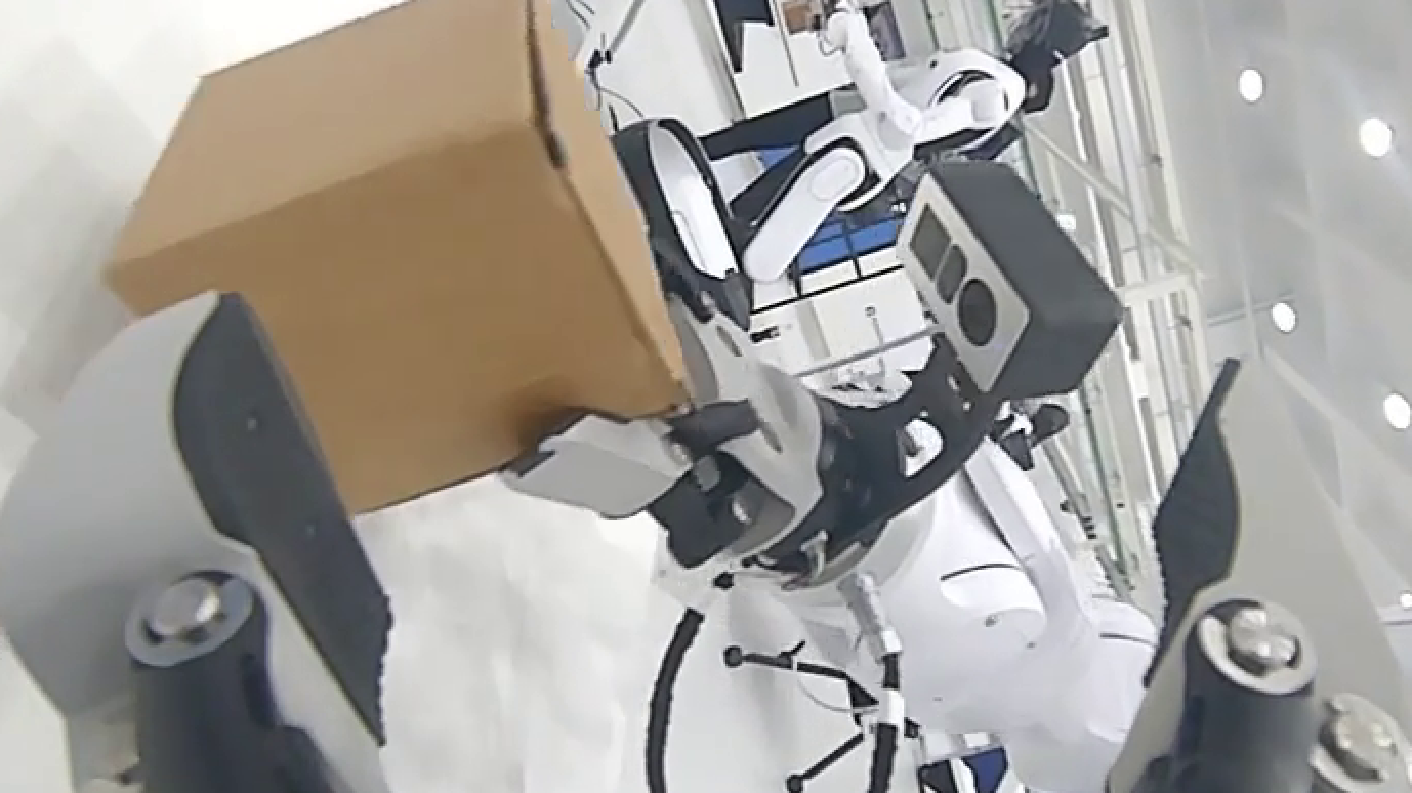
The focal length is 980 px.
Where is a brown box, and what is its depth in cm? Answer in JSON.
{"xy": [410, 191], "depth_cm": 17.8}
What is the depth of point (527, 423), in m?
0.218
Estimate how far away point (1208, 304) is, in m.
6.066
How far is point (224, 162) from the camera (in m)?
0.194
